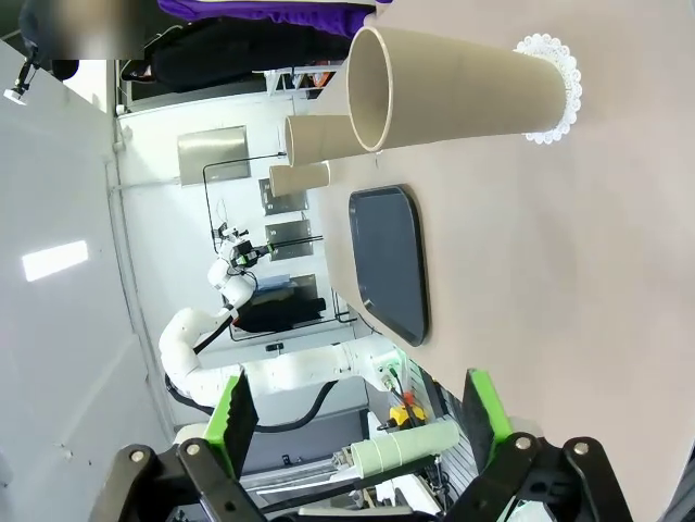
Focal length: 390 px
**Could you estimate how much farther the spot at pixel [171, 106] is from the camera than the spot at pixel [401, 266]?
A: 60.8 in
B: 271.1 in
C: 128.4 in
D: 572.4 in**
C

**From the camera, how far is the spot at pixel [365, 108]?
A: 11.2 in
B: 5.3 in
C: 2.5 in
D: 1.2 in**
A

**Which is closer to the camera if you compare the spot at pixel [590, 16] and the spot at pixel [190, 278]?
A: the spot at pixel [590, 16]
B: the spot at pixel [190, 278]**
A

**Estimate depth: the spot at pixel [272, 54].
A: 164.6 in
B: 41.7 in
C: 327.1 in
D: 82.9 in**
D

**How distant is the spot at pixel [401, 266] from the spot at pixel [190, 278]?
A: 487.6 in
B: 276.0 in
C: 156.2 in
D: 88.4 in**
C

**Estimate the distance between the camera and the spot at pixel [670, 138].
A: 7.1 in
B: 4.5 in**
A

